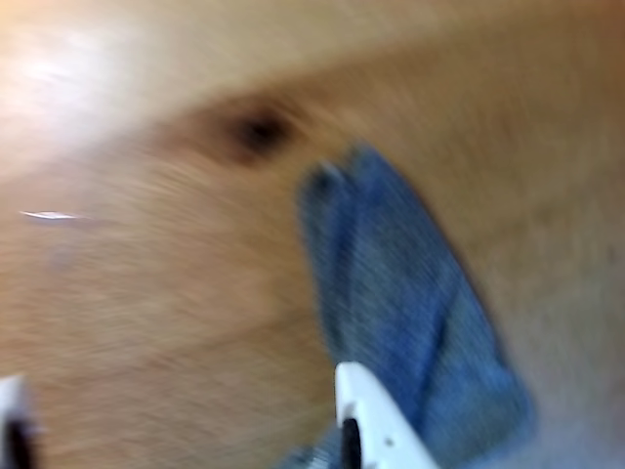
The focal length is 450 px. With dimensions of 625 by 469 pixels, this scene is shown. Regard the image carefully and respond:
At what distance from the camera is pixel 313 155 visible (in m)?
0.182

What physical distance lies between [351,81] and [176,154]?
0.080m

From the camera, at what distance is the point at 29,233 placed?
0.560ft

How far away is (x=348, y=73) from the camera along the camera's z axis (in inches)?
7.18

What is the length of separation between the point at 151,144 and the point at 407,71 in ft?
0.377

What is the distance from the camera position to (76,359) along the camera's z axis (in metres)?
0.170

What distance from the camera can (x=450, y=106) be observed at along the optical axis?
0.186 metres

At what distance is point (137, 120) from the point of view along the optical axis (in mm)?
176

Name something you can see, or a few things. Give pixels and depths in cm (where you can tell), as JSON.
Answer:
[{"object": "cloth", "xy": [399, 294]}, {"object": "knot", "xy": [260, 126], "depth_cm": 18.0}]

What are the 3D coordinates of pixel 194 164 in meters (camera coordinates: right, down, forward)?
(-0.045, -0.024, 0.179)

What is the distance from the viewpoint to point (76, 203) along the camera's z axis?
173mm

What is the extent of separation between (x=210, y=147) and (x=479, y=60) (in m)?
0.131

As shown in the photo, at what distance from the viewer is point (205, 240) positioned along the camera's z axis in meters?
0.178

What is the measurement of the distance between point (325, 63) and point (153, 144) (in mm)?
80

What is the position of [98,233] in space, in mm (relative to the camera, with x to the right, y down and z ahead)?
(-87, 5, 174)
